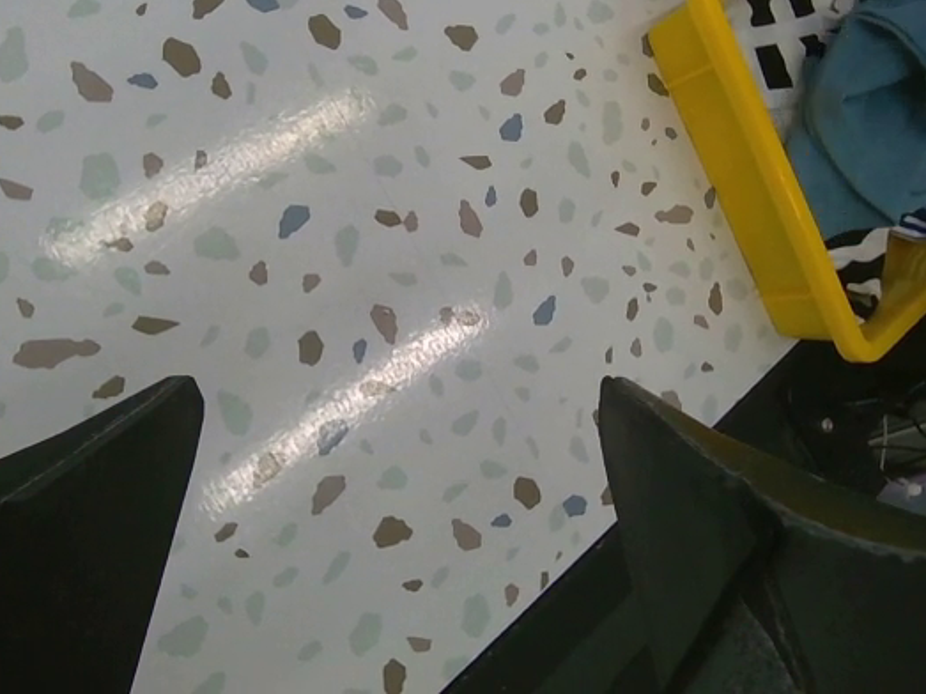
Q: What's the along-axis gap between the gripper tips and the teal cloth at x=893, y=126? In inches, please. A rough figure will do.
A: About 11 in along the axis.
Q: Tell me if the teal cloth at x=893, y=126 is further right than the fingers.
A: Yep
